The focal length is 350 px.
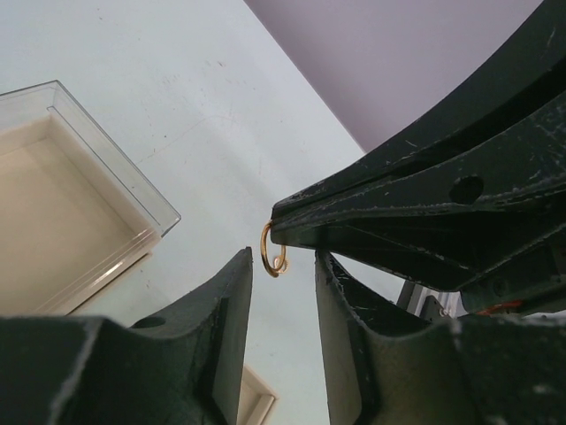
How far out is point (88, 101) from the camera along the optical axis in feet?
1.207

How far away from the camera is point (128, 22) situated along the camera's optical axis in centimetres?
44.3

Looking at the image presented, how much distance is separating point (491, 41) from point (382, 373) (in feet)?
2.150

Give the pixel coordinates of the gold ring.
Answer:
[273,251]

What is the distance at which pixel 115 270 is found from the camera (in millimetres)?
271

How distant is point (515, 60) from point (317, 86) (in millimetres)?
667

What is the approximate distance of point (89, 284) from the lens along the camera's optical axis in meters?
0.255

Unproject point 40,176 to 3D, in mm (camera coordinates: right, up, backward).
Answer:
(-196, 31, -272)

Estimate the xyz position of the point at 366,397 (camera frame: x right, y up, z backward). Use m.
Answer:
(0.016, -0.035, -0.066)

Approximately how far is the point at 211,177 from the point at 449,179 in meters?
0.358

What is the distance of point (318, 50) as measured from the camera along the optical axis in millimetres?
682

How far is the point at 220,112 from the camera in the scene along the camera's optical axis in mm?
481

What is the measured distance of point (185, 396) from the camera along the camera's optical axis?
0.206 ft

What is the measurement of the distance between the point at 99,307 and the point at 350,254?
0.253 metres

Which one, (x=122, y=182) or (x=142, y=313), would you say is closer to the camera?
(x=122, y=182)

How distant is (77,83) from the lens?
36.8cm

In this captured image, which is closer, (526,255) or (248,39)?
(526,255)

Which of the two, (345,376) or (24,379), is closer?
(24,379)
